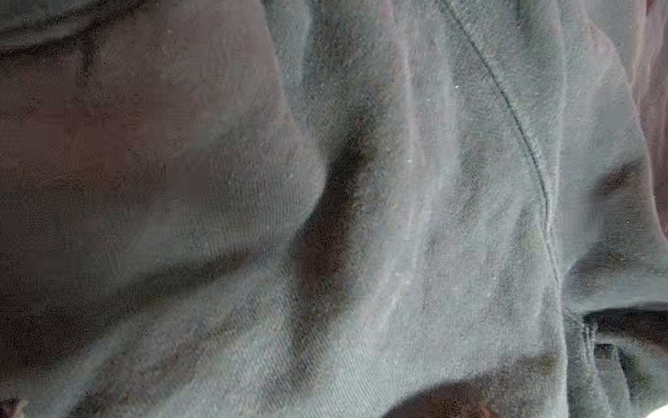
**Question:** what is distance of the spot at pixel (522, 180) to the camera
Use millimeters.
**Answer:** roughly 171 mm

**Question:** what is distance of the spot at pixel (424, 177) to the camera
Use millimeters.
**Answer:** roughly 139 mm

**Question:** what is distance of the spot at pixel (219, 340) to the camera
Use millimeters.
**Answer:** roughly 109 mm

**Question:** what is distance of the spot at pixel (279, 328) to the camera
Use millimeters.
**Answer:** roughly 117 mm

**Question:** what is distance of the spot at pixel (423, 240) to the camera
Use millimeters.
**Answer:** roughly 148 mm

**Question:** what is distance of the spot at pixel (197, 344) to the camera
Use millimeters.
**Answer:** roughly 107 mm

